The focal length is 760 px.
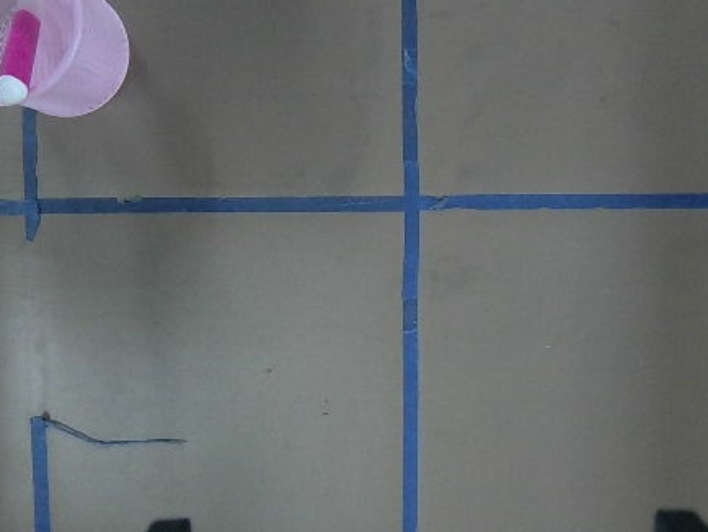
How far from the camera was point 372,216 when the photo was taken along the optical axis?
49.6 centimetres

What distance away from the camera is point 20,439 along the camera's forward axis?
1.674 ft

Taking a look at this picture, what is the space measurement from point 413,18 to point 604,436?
303 millimetres

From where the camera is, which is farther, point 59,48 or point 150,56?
point 150,56

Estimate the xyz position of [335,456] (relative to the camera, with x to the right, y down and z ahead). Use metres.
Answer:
(-0.013, 0.127, 0.511)

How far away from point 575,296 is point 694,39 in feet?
0.60

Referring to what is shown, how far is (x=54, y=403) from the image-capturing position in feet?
1.67

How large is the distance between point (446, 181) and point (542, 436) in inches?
7.18

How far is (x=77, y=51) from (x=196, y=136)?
0.369 feet

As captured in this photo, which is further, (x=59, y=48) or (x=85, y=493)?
(x=85, y=493)

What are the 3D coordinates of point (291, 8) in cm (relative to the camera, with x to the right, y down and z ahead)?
(-4.0, -16.4, 48.3)

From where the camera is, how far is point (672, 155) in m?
0.49

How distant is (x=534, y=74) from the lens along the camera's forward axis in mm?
487

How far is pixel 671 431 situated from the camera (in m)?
0.51

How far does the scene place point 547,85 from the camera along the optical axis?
19.19 inches

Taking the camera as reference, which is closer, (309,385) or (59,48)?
(59,48)

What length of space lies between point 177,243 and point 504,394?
23.9cm

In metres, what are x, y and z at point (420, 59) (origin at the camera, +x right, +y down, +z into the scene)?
(0.043, -0.133, 0.486)

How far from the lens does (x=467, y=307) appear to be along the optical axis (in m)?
0.50

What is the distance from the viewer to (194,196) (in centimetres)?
49.5

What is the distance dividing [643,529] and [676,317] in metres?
0.15
